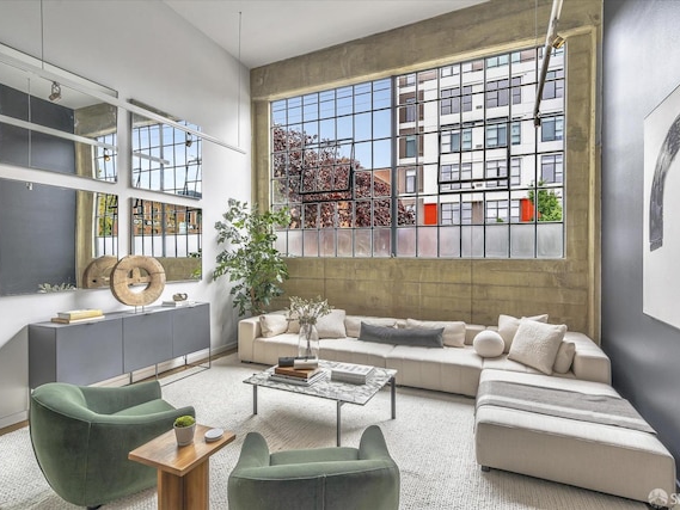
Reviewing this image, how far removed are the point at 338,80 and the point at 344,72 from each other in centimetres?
15

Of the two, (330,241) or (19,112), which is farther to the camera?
(330,241)

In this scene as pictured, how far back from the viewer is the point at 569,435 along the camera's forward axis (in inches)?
84.9

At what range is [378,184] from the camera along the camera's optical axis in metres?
5.33

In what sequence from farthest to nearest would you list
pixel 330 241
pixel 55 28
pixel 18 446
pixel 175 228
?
pixel 330 241 > pixel 175 228 > pixel 55 28 > pixel 18 446

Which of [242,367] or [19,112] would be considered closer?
[19,112]

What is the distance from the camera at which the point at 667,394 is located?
91.8 inches

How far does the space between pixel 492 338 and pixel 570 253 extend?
1498 millimetres

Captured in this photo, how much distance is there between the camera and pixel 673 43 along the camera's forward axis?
2.22 m

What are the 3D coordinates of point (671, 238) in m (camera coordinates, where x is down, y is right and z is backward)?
(-0.11, 2.10, -2.16)

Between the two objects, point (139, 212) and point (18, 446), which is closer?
point (18, 446)

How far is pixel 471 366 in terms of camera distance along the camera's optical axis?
11.7 ft

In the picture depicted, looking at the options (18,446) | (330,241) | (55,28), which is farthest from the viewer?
(330,241)

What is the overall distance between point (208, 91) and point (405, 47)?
299 centimetres

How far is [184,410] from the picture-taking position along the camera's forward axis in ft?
6.93

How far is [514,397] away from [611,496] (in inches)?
29.4

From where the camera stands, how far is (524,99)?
14.8 feet

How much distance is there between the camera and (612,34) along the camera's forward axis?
139 inches

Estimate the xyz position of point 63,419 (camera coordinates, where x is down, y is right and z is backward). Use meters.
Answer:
(0.86, -1.44, -1.85)

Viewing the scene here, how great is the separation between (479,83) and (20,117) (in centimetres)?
516

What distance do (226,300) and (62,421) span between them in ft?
12.3

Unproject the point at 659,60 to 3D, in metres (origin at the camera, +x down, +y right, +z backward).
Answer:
(-1.39, 2.28, -2.43)

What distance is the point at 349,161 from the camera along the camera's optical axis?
18.2 ft
